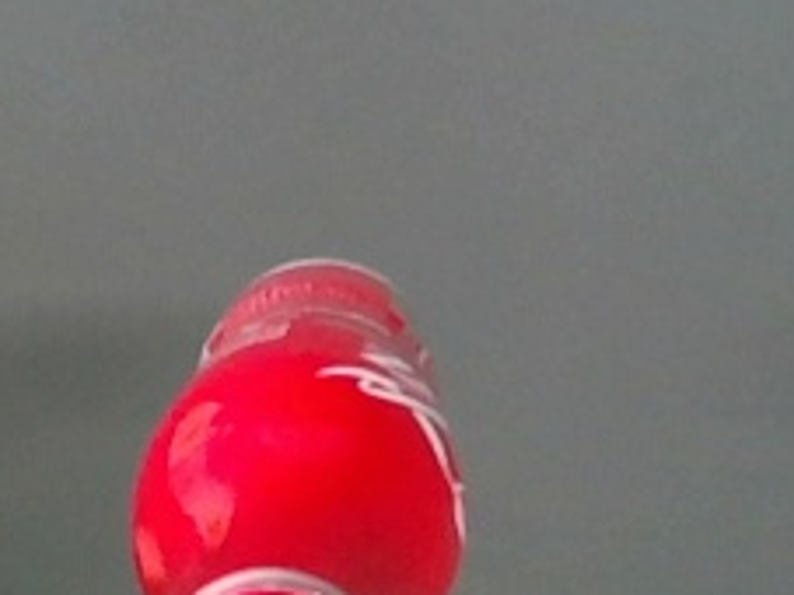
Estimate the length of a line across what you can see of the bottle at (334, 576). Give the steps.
Actual size ≈ 4.3 cm
Edge pixels: (136, 573), (451, 578)
Size in the image = √((451 − 136)² + (578 − 573)²) = 315 px
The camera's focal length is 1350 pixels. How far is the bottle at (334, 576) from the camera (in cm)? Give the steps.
Depth = focal length × actual size / size in the image = 1350 × 4.3 / 315 = 18.4 cm
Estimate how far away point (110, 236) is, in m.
0.605
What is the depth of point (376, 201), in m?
0.599
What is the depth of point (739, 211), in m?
0.597
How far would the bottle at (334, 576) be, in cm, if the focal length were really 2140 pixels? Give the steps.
Depth = focal length × actual size / size in the image = 2140 × 4.3 / 315 = 29.2 cm
